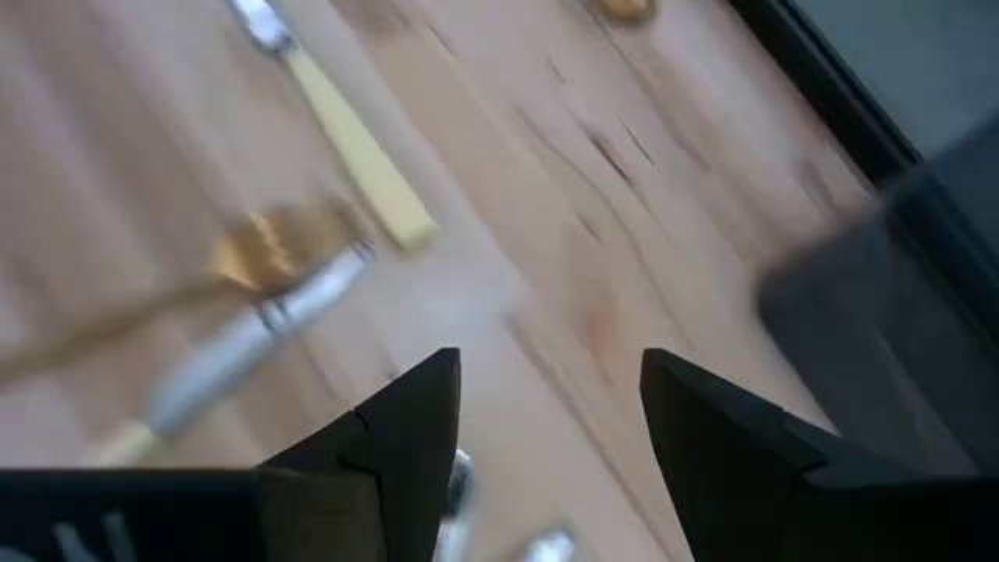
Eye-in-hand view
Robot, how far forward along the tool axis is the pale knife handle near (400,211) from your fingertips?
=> ~13.6 cm
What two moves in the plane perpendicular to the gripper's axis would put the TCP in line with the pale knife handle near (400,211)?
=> left: 6.2 cm / up: 0.4 cm
